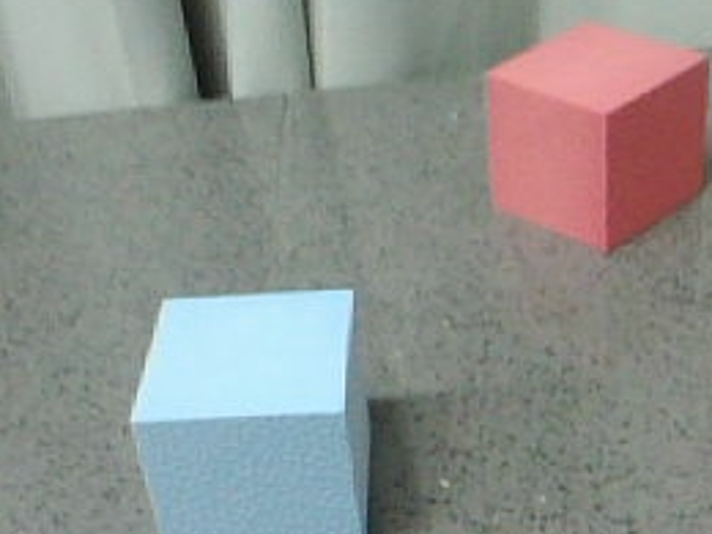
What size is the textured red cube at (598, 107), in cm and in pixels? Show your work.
Physical span ≈ 9.1 cm
Opposite edges: (598, 26), (598, 247)
Apparent span = 247 − 26 = 221 px
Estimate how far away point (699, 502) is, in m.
0.410
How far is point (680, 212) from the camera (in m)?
0.540
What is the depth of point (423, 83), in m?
0.656
